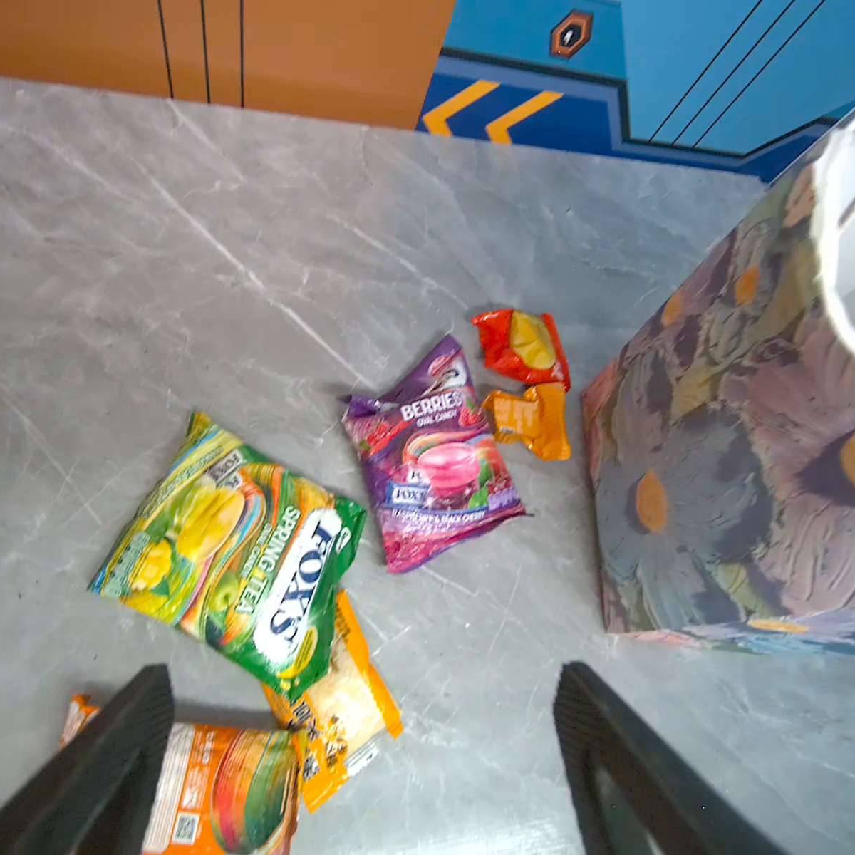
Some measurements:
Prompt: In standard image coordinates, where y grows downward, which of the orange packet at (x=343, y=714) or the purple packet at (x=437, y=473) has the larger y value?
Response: the orange packet

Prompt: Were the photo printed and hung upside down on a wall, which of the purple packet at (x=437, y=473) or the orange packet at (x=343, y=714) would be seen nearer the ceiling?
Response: the orange packet

